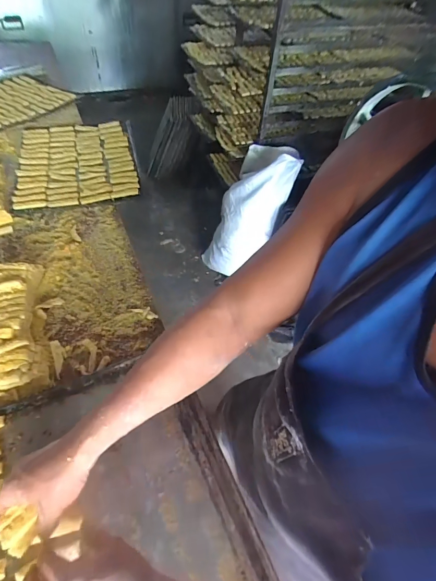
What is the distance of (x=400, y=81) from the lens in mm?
813

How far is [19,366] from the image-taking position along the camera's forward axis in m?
0.518

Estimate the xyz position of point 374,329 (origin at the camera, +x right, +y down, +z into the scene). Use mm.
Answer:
(112, 28, 237)

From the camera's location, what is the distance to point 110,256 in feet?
2.409

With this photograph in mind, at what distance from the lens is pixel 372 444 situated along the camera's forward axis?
235mm

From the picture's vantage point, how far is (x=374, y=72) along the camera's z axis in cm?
153.1

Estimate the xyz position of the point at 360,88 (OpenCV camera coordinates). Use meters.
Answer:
(0.631, -0.894, 1.468)

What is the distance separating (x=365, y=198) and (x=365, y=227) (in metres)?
0.023

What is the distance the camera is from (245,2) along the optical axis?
112.2 centimetres

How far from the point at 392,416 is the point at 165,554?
33.6cm

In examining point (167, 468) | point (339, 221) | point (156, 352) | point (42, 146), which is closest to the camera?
point (339, 221)

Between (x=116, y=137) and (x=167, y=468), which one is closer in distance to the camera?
(x=167, y=468)

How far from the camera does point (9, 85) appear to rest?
1.247 metres

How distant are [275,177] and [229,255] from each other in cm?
44.0

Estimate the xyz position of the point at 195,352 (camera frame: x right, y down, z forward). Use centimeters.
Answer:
(-2.5, 7.1, 37.7)

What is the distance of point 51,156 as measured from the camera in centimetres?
95.8

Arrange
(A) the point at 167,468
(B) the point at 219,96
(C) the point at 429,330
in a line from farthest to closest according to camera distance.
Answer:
(B) the point at 219,96 > (A) the point at 167,468 > (C) the point at 429,330

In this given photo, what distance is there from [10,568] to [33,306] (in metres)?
0.394

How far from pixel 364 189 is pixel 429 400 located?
0.155 metres

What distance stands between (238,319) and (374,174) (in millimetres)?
196

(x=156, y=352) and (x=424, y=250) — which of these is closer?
(x=424, y=250)

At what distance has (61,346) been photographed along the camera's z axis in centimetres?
58.0

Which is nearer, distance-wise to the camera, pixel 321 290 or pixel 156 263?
pixel 321 290
